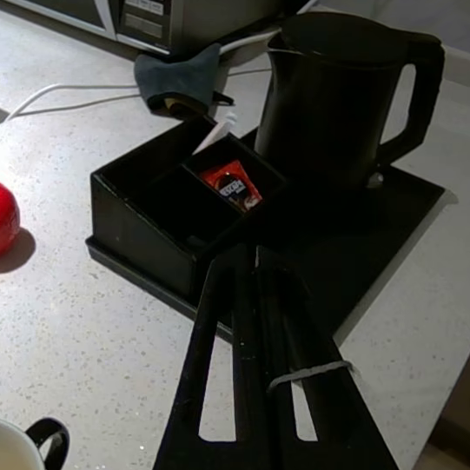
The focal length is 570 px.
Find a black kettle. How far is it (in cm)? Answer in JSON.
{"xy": [339, 55], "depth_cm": 48.7}
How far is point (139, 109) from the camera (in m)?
0.751
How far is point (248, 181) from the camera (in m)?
0.577
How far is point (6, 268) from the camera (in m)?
0.526
